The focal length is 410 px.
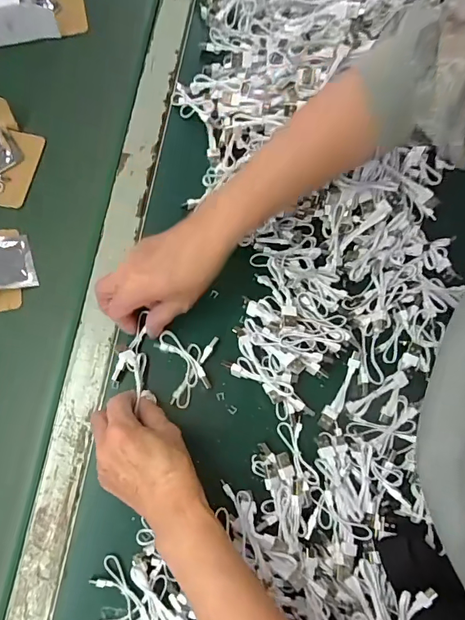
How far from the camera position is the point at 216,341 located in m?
0.41

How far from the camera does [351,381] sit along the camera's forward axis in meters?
0.42

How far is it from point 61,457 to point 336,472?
10.35 inches

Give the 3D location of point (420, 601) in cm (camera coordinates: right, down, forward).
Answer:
(15.4, 24.8, 33.8)

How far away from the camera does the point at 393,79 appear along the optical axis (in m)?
0.32

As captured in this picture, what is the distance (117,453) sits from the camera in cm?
30.3

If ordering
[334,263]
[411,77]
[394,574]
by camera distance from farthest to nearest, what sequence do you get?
[334,263], [394,574], [411,77]

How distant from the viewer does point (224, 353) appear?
41.2cm

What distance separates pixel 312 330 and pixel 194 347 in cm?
11.9

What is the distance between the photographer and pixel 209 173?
471mm

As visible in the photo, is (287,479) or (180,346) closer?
(287,479)

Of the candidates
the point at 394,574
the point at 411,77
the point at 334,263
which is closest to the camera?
the point at 411,77

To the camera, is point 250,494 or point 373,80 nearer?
point 373,80

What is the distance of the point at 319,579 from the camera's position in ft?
1.14

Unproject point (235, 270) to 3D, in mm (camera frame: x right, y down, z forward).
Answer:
(-1, -36, 450)

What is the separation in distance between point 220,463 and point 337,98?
314 millimetres

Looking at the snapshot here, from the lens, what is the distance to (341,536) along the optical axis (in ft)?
1.19

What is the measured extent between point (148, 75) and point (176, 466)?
454mm

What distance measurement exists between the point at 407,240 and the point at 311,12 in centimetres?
26.3

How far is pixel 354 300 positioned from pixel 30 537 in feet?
1.29

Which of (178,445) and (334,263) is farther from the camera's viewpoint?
(334,263)

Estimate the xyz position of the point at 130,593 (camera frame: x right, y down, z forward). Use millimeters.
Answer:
(-92, 254, 327)

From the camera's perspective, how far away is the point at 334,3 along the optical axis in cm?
47.1
